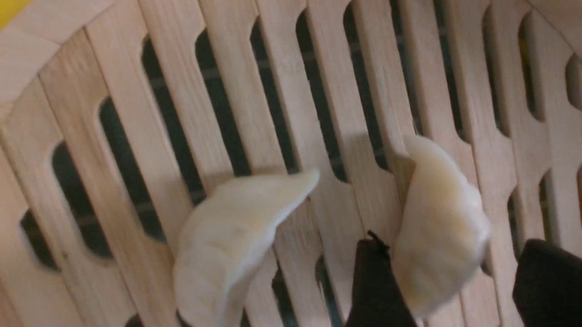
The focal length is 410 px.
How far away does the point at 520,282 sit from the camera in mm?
110

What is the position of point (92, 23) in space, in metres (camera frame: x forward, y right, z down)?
(0.112, -0.054, -0.039)

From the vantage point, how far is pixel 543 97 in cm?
14.3

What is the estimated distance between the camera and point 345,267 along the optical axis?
0.453ft

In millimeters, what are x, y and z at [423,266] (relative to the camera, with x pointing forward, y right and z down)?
(122, 39, 29)

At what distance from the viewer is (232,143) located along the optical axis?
125 millimetres

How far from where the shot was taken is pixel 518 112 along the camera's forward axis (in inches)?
5.60

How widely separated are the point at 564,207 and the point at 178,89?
14.2 cm

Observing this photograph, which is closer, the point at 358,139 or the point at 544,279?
the point at 544,279

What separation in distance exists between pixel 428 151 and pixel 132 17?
0.314ft

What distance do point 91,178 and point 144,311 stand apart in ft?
0.140

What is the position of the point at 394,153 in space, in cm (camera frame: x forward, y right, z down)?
(13.6, 3.3, -0.5)

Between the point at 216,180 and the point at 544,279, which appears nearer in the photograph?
the point at 544,279

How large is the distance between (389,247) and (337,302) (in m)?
0.026

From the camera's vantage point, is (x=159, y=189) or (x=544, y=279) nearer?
(x=544, y=279)

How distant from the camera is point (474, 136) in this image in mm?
140

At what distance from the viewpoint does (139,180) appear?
0.123 m

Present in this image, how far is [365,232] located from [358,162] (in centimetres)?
2.4

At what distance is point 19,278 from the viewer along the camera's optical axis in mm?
115

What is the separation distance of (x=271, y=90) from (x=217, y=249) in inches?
1.98

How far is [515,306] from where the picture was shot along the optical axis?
0.111 m
